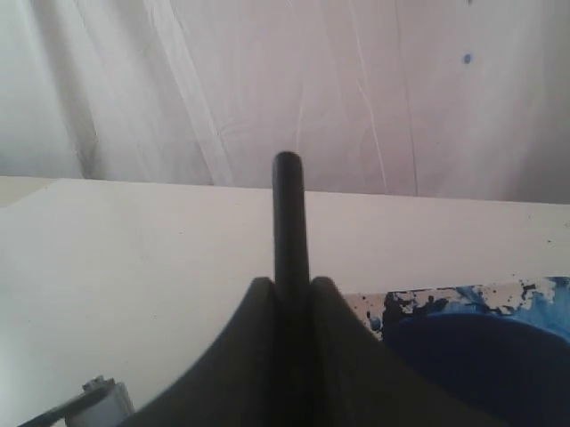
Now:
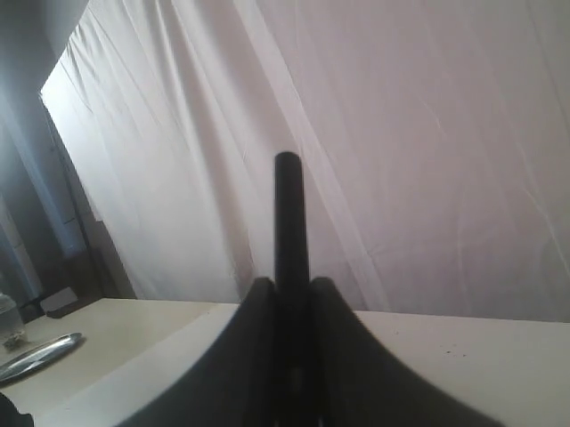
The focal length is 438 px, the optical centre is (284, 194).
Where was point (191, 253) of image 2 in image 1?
[22, 126]
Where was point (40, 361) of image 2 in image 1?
out of view
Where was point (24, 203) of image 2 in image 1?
out of view
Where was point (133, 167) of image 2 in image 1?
out of view
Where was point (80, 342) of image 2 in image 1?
out of view
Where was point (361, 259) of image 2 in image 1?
[210, 139]
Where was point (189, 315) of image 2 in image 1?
[22, 191]
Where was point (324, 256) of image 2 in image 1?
[174, 135]
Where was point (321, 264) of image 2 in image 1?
[171, 143]
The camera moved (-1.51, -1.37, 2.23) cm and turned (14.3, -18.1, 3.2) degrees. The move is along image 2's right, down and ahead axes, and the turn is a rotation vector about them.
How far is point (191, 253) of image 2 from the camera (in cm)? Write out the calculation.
Same point in image 1: (22, 126)
Lens distortion: small
Without the rotation = (22, 126) rotated by (-14.3, 18.1, -3.2) degrees = (186, 248)
Shift in x = 186 − 191 = -5 px, too small to triangulate
Depth by eye ≈ 137.8 cm
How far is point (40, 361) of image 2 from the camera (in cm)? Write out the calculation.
Same point in image 1: out of view, so can't triangulate
Depth by eye ≈ 117.3 cm
